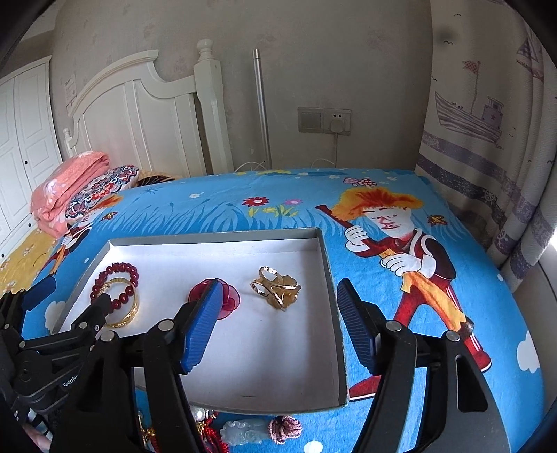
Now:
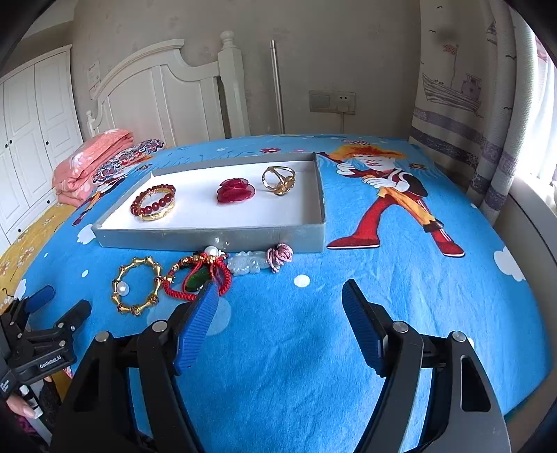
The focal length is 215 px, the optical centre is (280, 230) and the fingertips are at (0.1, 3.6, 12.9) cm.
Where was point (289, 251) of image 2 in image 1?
[298, 427]
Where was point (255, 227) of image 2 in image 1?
[250, 409]
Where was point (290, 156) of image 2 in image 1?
[285, 230]
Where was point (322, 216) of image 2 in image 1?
[341, 391]
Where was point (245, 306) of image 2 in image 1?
out of view
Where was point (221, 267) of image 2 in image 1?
[214, 436]
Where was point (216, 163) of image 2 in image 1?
[187, 239]
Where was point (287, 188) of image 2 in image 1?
[285, 304]
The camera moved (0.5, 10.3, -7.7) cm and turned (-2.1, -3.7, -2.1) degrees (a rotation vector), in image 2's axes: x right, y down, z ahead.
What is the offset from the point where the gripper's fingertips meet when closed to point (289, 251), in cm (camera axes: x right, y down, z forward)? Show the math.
In image 1: (298, 427)
Lens distortion: too large to triangulate
Depth by eye ≈ 17.1 cm
Right of the camera = (x - centre x) * depth / focal length = (289 - 280) * 17.1 / 215 = 0.7 cm
Down from the camera = (y - centre y) * depth / focal length = (251 - 230) * 17.1 / 215 = 1.7 cm
Offset = (right, down, depth) - fingertips = (0.7, 1.7, 17.1) - (0.1, 3.6, 12.9) = (0.6, -1.9, 4.2) cm
Is that point where the fingertips would close? no
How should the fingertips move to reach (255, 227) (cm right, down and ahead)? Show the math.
In image 1: (250, 409)
Lens distortion: too large to triangulate
Depth by eye ≈ 17.6 cm
Right of the camera = (x - centre x) * depth / focal length = (255 - 280) * 17.6 / 215 = -2.0 cm
Down from the camera = (y - centre y) * depth / focal length = (227 - 230) * 17.6 / 215 = -0.2 cm
Offset = (right, down, depth) - fingertips = (-2.0, -0.2, 17.6) - (0.1, 3.6, 12.9) = (-2.1, -3.8, 4.7) cm
Is that point where the fingertips would close? no
